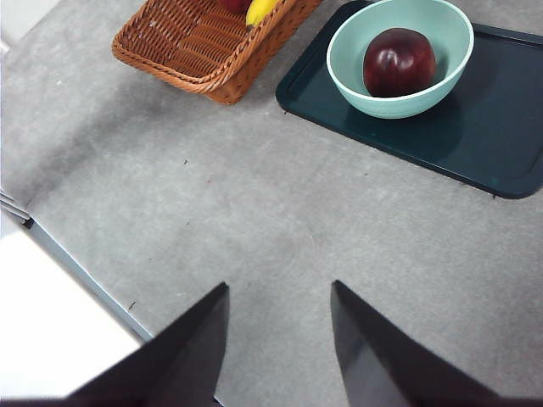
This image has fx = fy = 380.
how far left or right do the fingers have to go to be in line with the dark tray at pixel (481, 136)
right by 17.1 centimeters
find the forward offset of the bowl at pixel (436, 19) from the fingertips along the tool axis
27.1 centimeters
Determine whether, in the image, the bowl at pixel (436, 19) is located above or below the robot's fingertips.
above
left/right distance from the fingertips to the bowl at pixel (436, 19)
right by 13.9 centimeters
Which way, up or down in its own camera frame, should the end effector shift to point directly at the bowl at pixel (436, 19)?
up
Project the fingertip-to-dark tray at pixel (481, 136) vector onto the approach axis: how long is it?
21.9 centimeters
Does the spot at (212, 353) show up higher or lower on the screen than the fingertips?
lower
